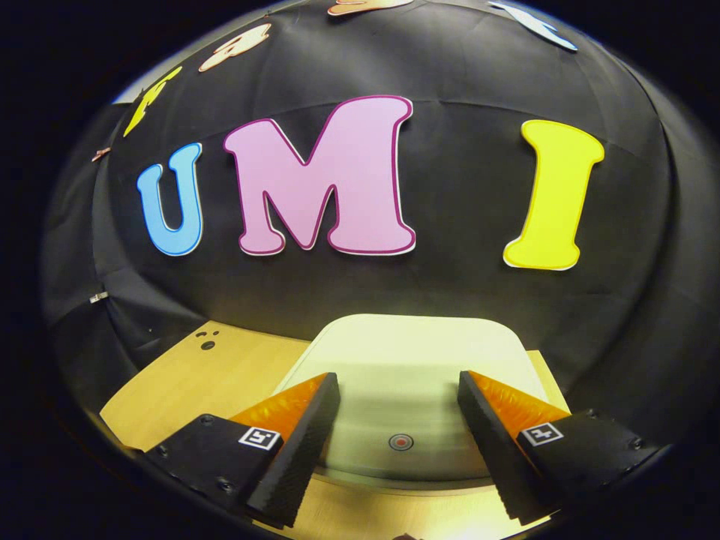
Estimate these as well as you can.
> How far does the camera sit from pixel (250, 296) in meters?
0.575 meters.
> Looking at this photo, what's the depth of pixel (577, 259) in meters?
0.315 meters.
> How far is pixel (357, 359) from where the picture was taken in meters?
0.206 meters.
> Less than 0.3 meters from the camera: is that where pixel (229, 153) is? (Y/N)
N.
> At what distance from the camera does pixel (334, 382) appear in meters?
0.144 meters.
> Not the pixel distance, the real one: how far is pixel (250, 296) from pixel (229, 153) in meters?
0.389 meters.
